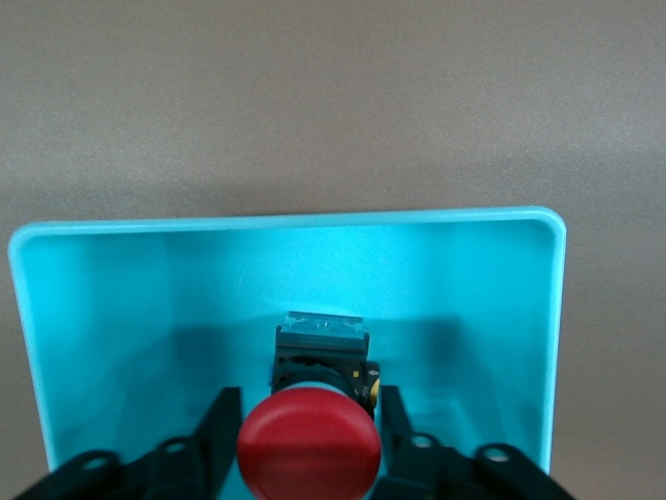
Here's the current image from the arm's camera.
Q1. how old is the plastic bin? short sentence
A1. The bin's age can't be told from a photo.

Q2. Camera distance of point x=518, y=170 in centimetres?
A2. Point x=518, y=170 sits about 16.9 centimetres away.

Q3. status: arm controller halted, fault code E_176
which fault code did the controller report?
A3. E_176

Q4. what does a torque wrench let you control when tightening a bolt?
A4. The torque applied to it

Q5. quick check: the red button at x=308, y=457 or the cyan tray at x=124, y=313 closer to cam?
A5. It's the red button.

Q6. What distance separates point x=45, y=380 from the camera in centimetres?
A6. About 11.1 centimetres from the camera.

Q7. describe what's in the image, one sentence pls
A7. A black gripper is positioned around a red mushroom-head push button with a dark body, over a bright cyan plastic bin on a plain grey-brown surface.

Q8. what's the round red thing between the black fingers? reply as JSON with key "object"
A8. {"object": "mushroom-head push button"}

